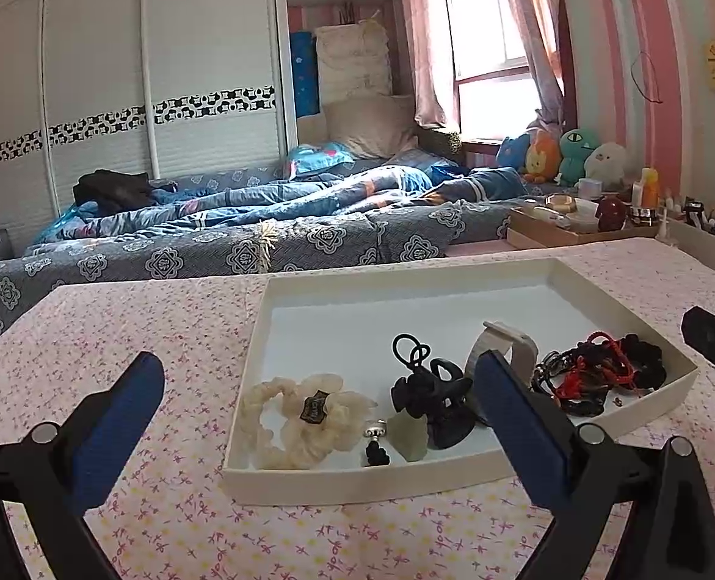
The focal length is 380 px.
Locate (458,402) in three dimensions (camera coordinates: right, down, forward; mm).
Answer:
(61, 68, 213)

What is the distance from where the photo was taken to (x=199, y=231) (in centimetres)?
79.2

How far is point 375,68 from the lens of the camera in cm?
247.0

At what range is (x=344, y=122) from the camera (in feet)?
8.138

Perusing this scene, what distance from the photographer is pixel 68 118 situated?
6.650 feet

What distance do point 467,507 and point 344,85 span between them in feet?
9.382

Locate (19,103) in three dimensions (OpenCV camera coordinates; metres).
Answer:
(-2.680, -1.433, 1.807)

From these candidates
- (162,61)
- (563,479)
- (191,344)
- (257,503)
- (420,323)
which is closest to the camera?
(563,479)

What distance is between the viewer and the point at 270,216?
1313 millimetres

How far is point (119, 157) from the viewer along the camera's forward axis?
7.470 ft

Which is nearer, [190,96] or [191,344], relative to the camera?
[191,344]

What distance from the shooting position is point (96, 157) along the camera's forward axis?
7.297ft

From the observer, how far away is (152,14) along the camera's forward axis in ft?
6.154

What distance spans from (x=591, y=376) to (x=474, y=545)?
15.5cm

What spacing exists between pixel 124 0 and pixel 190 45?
72.6cm

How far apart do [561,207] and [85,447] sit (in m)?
0.841

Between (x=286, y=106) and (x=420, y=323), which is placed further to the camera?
(x=286, y=106)

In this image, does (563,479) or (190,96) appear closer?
(563,479)

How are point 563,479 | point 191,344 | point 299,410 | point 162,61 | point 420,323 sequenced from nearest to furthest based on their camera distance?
point 563,479 → point 299,410 → point 191,344 → point 420,323 → point 162,61

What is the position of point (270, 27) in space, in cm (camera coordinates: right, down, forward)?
(-58.1, -186.0, 215.0)

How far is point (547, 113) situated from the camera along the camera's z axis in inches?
50.51

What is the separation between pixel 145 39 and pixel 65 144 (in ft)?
3.406

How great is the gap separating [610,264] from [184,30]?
112.40 inches
